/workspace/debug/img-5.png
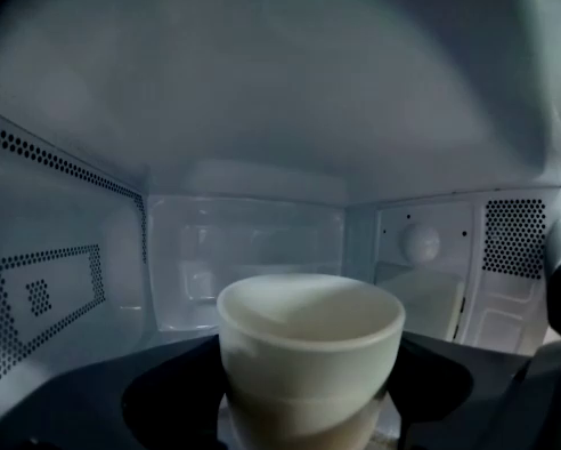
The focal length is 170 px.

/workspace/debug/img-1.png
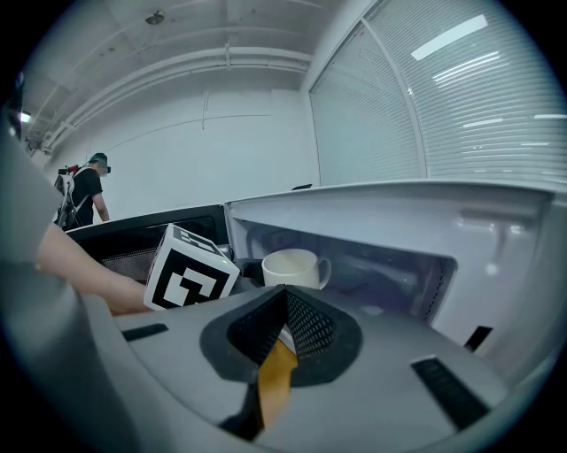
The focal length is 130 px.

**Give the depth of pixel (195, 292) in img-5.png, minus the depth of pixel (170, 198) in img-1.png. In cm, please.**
-119.1 centimeters

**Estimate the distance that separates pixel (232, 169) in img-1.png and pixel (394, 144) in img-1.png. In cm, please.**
163.2 centimeters

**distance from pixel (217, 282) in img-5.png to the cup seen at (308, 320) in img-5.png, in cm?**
17.2 centimeters

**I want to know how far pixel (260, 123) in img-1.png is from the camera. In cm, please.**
153.4 centimeters

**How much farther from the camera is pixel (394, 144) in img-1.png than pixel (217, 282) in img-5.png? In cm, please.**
36.8 centimeters

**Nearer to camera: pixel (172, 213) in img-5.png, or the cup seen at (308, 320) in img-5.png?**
the cup seen at (308, 320) in img-5.png

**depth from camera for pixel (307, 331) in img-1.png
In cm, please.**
7.6 centimeters

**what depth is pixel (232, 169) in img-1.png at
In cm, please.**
154.7 centimeters

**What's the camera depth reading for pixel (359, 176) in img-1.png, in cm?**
95.3 centimeters

